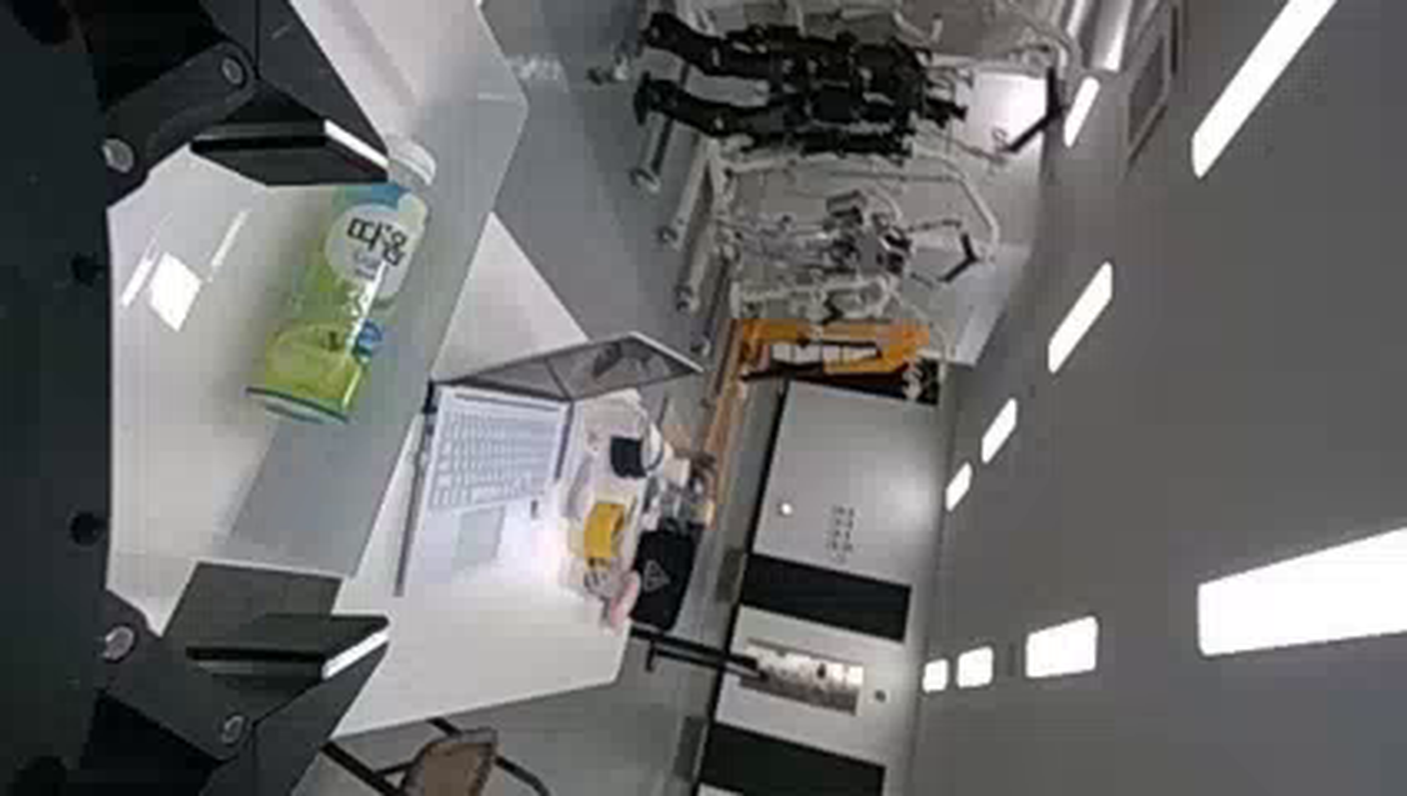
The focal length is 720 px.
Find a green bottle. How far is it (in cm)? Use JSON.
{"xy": [313, 369], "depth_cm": 40.3}
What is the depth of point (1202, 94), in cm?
399.4
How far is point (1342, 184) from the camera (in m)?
2.70
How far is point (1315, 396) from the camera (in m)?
2.66
